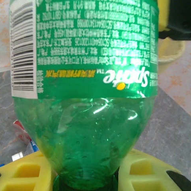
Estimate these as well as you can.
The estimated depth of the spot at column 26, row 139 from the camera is 355 millimeters.
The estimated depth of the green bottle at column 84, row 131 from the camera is 58 millimeters.
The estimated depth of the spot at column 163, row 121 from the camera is 568 millimeters.
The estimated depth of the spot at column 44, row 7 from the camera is 56 millimeters.
